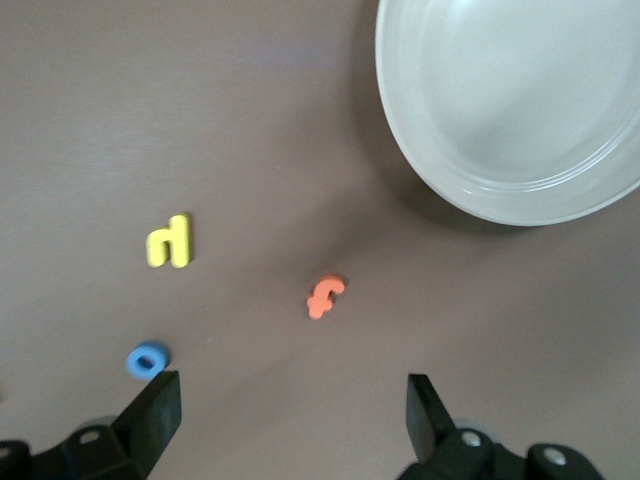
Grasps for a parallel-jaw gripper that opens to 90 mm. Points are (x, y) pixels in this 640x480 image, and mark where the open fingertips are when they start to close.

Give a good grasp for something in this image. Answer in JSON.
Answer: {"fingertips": [[133, 237], [207, 239]]}

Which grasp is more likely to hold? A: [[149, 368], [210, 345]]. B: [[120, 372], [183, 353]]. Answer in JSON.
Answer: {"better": "B", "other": "finger_hits_object"}

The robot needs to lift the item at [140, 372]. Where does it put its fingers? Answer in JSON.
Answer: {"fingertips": [[117, 331], [174, 381]]}

